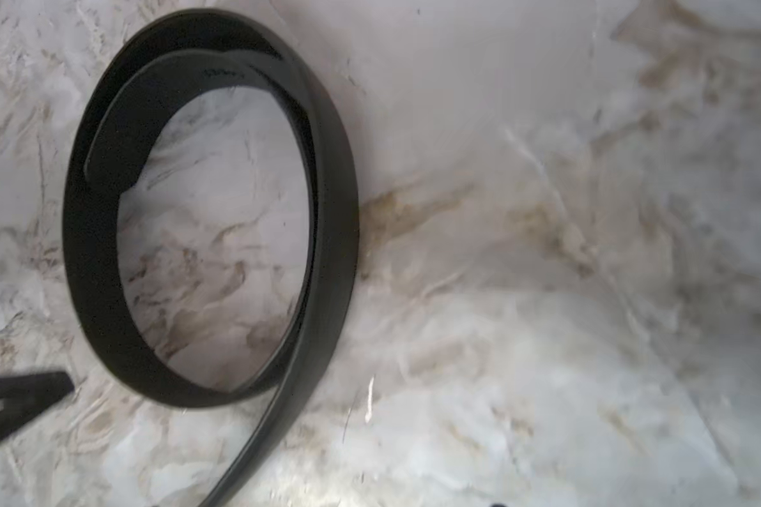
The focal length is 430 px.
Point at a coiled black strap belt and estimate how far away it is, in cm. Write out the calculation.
Pixel: (200, 50)
Edges: (136, 35), (290, 424)
Size in pixels = √((290 - 136)² + (424 - 35)²) = 418 px
Real size ≈ 19.5 cm
Distance = focal length × real size / size in pixels = 430 × 19.5 / 418 = 20.1 cm
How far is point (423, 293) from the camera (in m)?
0.180
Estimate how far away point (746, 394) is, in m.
0.133
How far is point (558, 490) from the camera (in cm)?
15.5
